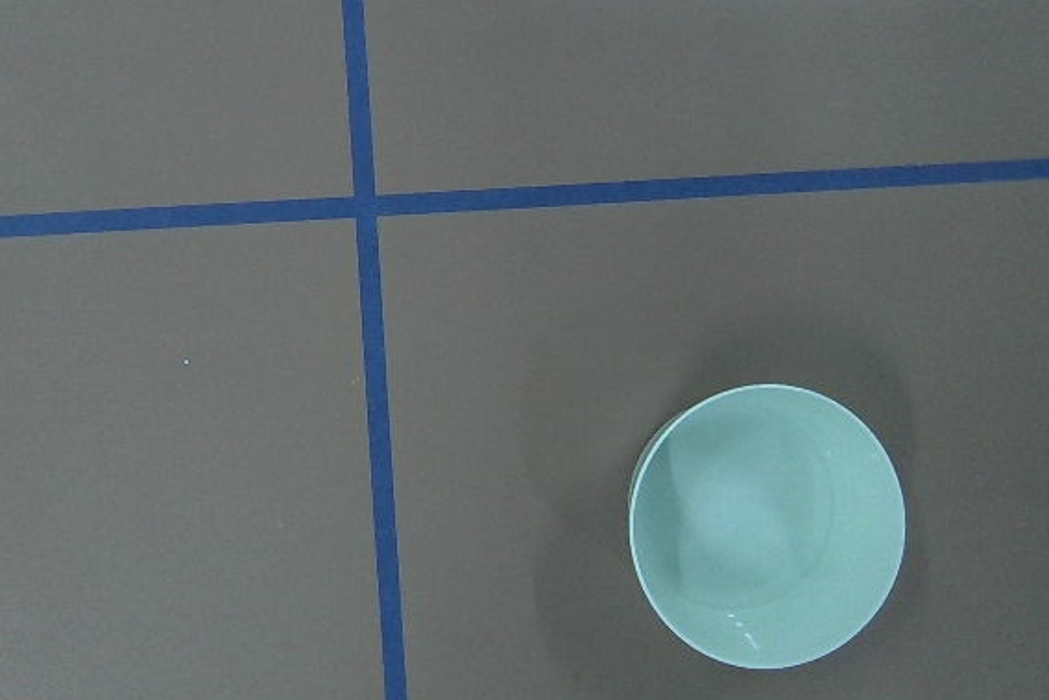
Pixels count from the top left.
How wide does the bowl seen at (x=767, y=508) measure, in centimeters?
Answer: About 11.8 cm
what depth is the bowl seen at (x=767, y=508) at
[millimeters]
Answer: About 407 mm
